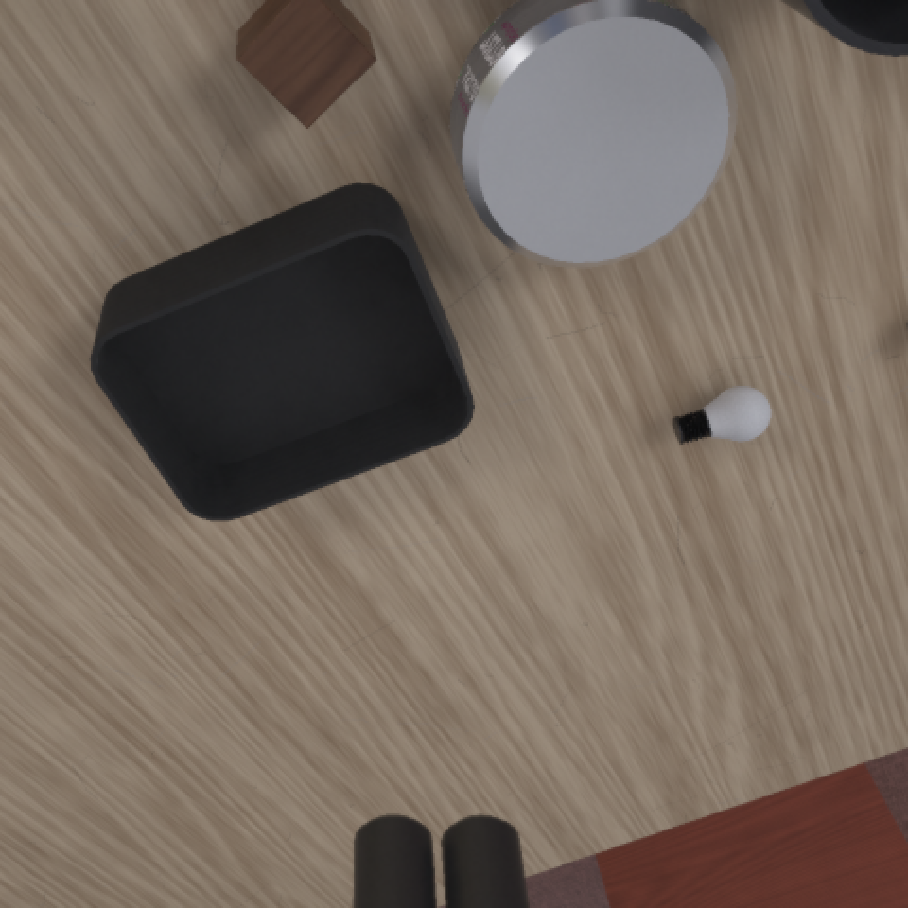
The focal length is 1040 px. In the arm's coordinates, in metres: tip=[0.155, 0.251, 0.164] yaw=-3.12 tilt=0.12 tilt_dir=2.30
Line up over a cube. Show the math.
Cube: pixel (305, 53)
Spot straight below the gripper: (331, 127)
Error right in the image ≈ -0.008 m
Error up in the image ≈ 0.032 m
Image right, in the arm's axes = (cos(yaw), sin(yaw)) = (cos(-3.12), sin(-3.12)) = (-1.000, -0.022)
Image up, in the arm's axes = (-sin(yaw), cos(yaw)) = (0.022, -1.000)
Move = error right · image right + error up · image up = -0.008 · (-1.000, -0.022) + 0.032 · (0.022, -1.000) = (0.009, -0.032) m
New position = tip + move = (0.155, 0.251) + (0.009, -0.032) = (0.164, 0.219) m
Distance to move = √(0.009² + (-0.032)²) = 0.033 m
Already lined up (within 0.02 m)? 0.033 ≥ 0.02, so no
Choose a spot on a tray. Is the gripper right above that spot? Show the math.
Tray: pixel (284, 356)
Spot straight below the gripper: (331, 127)
Error right in the image ≈ -0.019 m
Error up in the image ≈ -0.087 m
Image right, in the arm's axes = (cos(yaw), sin(yaw)) = (cos(-3.12), sin(-3.12)) = (-1.000, -0.022)
Image up, in the arm's axes = (-sin(yaw), cos(yaw)) = (0.022, -1.000)
Move = error right · image right + error up · image up = -0.019 · (-1.000, -0.022) + (-0.087) · (0.022, -1.000) = (0.017, 0.087) m
New position = tip + move = (0.155, 0.251) + (0.017, 0.087) = (0.172, 0.338) m
Distance to move = √(0.017² + 0.087²) = 0.089 m
Lined up (within 0.02 m)? 0.089 ≥ 0.02, so no
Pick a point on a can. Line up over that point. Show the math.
Can: pixel (591, 127)
Spot straight below the gripper: (331, 127)
Error right in the image ≈ 0.076 m
Error up in the image ≈ 0.010 m
Image right, in the arm's axes = (cos(yaw), sin(yaw)) = (cos(-3.12), sin(-3.12)) = (-1.000, -0.022)
Image up, in the arm's axes = (-sin(yaw), cos(yaw)) = (0.022, -1.000)
Move = error right · image right + error up · image up = 0.076 · (-1.000, -0.022) + 0.010 · (0.022, -1.000) = (-0.076, -0.012) m
New position = tip + move = (0.155, 0.251) + (-0.076, -0.012) = (0.079, 0.239) m
Distance to move = √((-0.076)² + (-0.012)²) = 0.077 m
Already lined up (within 0.02 m)? 0.077 ≥ 0.02, so no
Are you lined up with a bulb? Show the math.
Bulb: pixel (727, 417)
Spot straight below the gripper: (331, 127)
Error right in the image ≈ 0.153 m
Error up in the image ≈ -0.113 m
Image right, in the arm's axes = (cos(yaw), sin(yaw)) = (cos(-3.12), sin(-3.12)) = (-1.000, -0.022)
Image up, in the arm's axes = (-sin(yaw), cos(yaw)) = (0.022, -1.000)
Move = error right · image right + error up · image up = 0.153 · (-1.000, -0.022) + (-0.113) · (0.022, -1.000) = (-0.155, 0.110) m
New position = tip + move = (0.155, 0.251) + (-0.155, 0.110) = (0.000, 0.361) m
Distance to move = √((-0.155)² + 0.110²) = 0.190 m
Lined up (within 0.02 m)? 0.190 ≥ 0.02, so no
